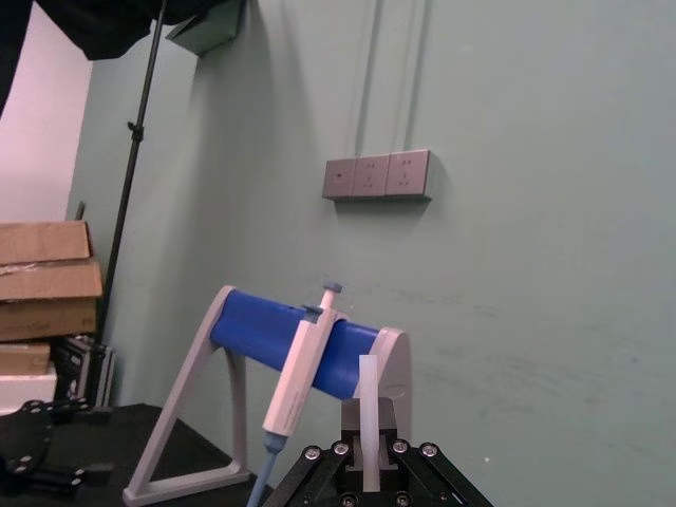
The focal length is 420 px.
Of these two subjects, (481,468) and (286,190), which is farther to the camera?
(286,190)

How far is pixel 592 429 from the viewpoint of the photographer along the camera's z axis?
58.5 cm

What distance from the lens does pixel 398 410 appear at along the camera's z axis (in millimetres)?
362

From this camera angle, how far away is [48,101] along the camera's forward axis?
2226mm

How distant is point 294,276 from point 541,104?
25.12 inches

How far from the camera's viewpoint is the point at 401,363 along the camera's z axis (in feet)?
1.181

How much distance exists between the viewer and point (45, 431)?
0.374 meters

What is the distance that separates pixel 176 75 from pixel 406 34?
43.15 inches

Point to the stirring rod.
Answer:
(370, 417)

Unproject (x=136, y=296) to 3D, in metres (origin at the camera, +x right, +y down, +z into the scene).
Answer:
(-0.788, 0.138, 1.589)

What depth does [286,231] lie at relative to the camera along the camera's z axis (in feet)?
3.501

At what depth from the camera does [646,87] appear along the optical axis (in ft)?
1.966

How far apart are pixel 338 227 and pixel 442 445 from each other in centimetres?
49.4

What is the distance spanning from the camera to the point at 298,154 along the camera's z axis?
3.541ft

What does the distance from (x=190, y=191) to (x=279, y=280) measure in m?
0.587

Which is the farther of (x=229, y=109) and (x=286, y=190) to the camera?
(x=229, y=109)

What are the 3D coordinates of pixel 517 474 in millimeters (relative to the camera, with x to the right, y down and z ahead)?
(271, 333, 639)
